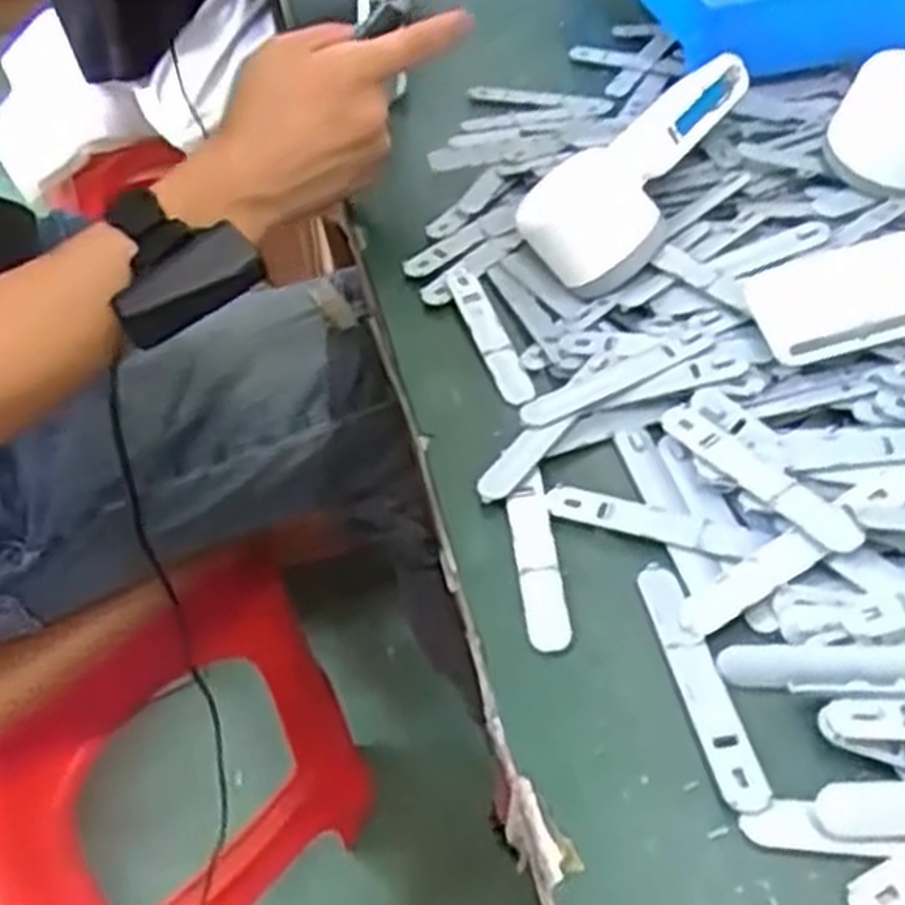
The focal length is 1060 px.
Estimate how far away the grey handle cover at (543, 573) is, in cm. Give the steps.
Endpoints: (523, 484), (556, 654)
True size ≈ 6.6 cm
Size in the image = sqrt((556 - 523)^2 + (654 - 484)^2) = 173 px
Distance = focal length * true size / size in the image = 1060 * 6.6 / 173 = 40.4 cm
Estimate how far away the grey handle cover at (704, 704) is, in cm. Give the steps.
Endpoints: (647, 566), (754, 813)
True size ≈ 9.2 cm
Size in the image = sqrt((754 - 647)^2 + (813 - 566)^2) = 269 px
Distance = focal length * true size / size in the image = 1060 * 9.2 / 269 = 36.3 cm
